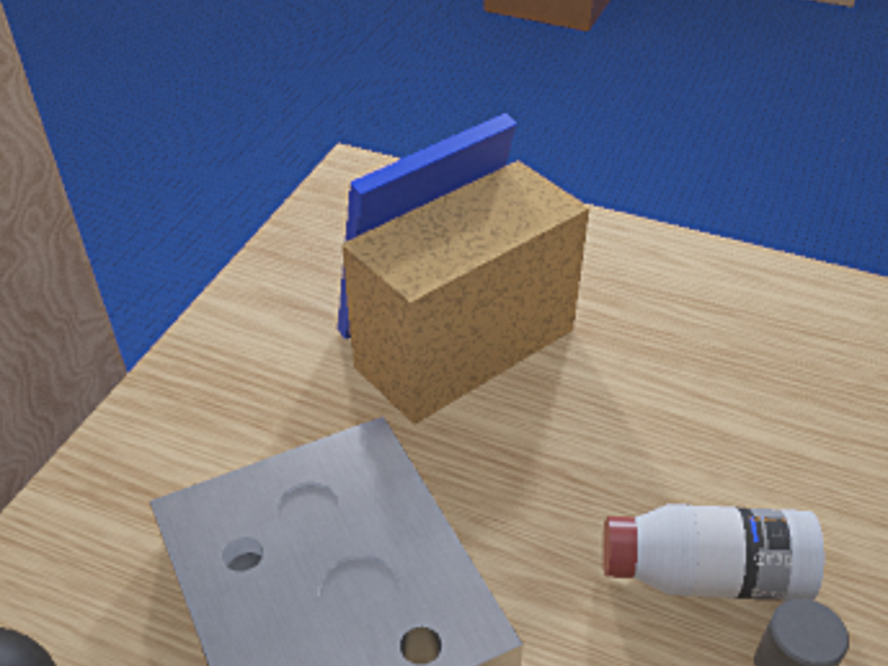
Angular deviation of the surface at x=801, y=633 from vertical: 90°
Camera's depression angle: 43°
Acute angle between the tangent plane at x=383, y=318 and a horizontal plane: 90°
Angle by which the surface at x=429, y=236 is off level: 0°
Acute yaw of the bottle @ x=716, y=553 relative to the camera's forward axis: 87°
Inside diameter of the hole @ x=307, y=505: 1in
